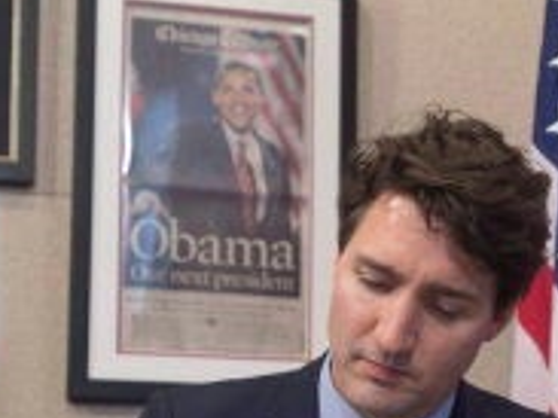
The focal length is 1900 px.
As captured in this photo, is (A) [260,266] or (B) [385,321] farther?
(A) [260,266]

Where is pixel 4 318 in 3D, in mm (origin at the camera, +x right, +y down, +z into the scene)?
(-469, 189, 3300)

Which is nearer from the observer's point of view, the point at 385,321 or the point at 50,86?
the point at 385,321

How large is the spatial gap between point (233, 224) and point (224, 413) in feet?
4.46

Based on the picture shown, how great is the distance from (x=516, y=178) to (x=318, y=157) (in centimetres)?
141

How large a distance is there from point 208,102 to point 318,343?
0.48m

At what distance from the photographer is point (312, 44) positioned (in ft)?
11.5

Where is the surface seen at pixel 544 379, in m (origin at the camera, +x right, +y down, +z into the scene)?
(0.45, 0.29, 3.21)

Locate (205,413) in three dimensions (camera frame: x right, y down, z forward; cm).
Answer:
(-8, 22, 207)

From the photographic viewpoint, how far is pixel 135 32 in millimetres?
3417

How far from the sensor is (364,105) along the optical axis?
11.7 feet

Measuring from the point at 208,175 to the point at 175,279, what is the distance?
0.65ft

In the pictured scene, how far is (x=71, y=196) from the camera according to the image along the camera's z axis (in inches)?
132

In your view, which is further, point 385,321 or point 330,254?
point 330,254

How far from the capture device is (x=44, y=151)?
3363mm

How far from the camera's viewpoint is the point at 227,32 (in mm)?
3473

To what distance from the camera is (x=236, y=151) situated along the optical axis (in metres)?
3.43

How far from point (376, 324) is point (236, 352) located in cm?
138

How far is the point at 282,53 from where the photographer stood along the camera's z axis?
137 inches

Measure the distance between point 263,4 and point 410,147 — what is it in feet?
4.80

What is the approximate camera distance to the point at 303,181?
345 centimetres
